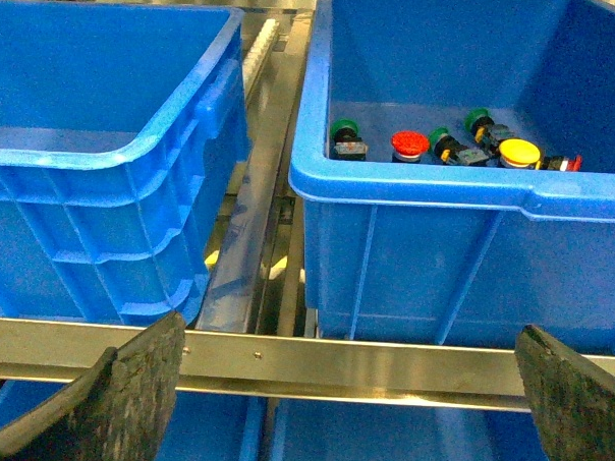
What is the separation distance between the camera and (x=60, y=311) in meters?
0.31

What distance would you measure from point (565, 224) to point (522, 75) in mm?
530

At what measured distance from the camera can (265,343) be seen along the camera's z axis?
0.29 metres

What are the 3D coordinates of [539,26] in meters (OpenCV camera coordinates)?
(0.332, -0.291, 0.580)

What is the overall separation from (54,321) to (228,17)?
1.154 ft

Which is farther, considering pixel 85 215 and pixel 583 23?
pixel 583 23

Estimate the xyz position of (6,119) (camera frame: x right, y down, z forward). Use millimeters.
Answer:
(-414, -153, 562)

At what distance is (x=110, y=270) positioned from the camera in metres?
0.27

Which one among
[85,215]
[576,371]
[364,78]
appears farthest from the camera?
[364,78]

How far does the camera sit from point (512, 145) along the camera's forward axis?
1.483 feet

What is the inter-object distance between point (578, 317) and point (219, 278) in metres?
0.26

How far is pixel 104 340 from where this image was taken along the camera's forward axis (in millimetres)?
295

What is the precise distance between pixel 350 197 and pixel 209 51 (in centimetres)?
22.9

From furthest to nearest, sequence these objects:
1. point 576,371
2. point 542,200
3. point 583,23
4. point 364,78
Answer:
point 364,78 → point 583,23 → point 542,200 → point 576,371

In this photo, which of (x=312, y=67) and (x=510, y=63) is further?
(x=510, y=63)

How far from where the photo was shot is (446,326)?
27.0cm

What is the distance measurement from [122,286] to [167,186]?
0.271 ft

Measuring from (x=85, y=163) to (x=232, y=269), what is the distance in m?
0.16

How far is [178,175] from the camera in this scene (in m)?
0.28

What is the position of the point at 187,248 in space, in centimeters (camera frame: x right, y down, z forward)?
(-9.2, 1.4, 31.2)

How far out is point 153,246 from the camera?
0.853ft

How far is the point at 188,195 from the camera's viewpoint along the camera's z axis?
302 millimetres
